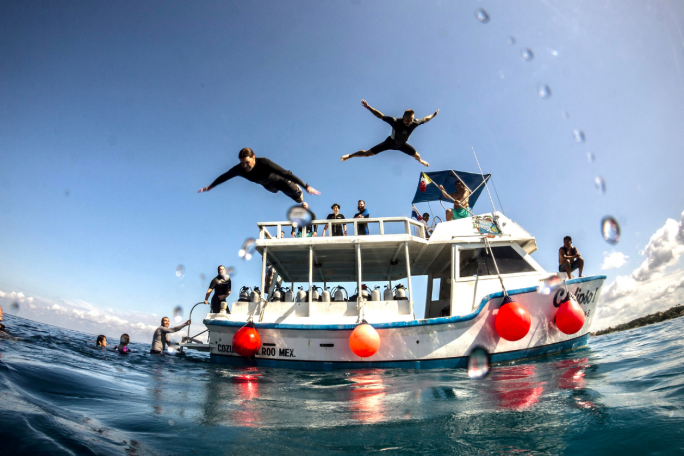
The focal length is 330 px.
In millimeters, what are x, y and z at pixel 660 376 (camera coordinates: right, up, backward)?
(3684, -1717, -3805)

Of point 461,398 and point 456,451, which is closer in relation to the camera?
point 456,451

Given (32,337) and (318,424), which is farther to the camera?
(32,337)

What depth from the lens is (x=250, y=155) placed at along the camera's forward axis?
5.06m

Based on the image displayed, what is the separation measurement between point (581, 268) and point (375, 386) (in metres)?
6.16

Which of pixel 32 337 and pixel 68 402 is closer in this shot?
pixel 68 402

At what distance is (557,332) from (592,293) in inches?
57.9

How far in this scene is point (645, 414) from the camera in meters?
2.55

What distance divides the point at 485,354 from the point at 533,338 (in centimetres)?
123

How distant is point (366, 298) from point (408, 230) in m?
2.11

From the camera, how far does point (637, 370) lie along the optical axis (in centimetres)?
442

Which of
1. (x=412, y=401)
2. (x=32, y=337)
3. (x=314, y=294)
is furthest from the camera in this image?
(x=32, y=337)

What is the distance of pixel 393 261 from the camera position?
10125 millimetres

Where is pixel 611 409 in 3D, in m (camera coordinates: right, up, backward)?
(2.30, -1.54, -2.80)

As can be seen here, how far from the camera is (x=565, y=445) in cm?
221

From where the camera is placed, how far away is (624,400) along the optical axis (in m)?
3.04

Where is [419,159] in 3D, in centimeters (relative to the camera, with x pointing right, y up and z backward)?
(168, 148, -711)

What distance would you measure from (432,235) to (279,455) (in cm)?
743

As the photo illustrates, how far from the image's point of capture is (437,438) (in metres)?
2.51

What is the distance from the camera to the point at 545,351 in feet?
24.7

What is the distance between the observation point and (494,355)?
7266mm

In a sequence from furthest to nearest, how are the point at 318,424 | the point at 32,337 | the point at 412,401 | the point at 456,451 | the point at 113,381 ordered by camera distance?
the point at 32,337
the point at 113,381
the point at 412,401
the point at 318,424
the point at 456,451

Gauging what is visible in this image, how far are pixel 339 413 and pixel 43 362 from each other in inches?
195
